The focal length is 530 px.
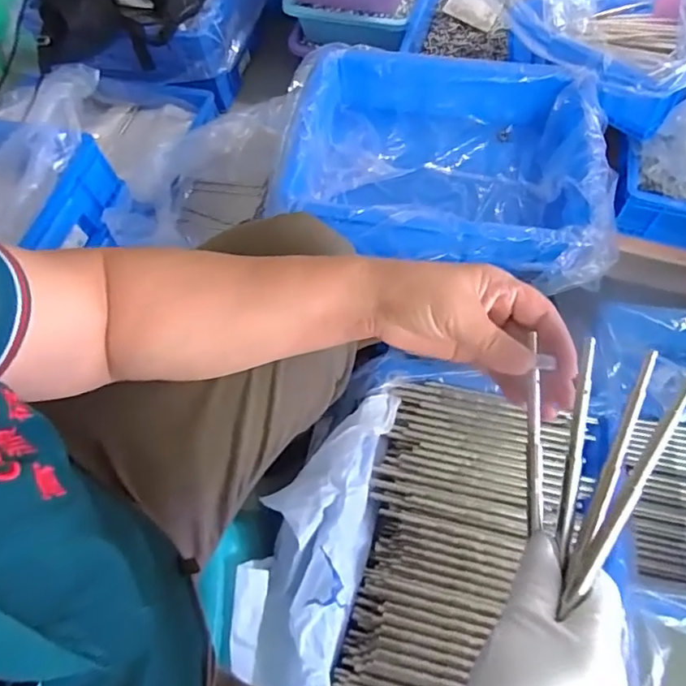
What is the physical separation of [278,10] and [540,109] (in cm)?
77.8

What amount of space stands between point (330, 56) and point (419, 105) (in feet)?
0.535

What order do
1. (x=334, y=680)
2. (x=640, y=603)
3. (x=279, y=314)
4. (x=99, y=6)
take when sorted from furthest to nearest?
(x=99, y=6), (x=640, y=603), (x=334, y=680), (x=279, y=314)

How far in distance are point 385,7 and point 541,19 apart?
368mm

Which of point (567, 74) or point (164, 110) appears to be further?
point (164, 110)

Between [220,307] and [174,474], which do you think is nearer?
[220,307]

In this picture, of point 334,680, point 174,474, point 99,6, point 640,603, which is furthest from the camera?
point 99,6

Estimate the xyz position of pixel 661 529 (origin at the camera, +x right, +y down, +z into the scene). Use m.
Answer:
(0.457, 0.261, 0.766)

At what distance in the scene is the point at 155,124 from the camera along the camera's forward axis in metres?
1.106

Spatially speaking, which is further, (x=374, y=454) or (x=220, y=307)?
(x=374, y=454)

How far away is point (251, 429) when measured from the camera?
468mm

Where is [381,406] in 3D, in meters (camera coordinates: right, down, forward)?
(0.052, 0.074, 0.681)

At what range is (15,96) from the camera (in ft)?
3.490

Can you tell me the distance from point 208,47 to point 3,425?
982 mm

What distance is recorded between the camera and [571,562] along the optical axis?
0.302 metres

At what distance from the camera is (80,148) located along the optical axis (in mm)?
758

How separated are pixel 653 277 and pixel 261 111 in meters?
0.806

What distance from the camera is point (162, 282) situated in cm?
36.8

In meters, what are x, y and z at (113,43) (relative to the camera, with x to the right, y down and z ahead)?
(-0.438, -0.576, 0.974)

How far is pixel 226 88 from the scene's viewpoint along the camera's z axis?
113.0 cm

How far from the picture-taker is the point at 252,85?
4.591 ft

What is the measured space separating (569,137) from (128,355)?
642 mm

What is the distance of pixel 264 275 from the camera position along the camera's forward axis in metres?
0.367
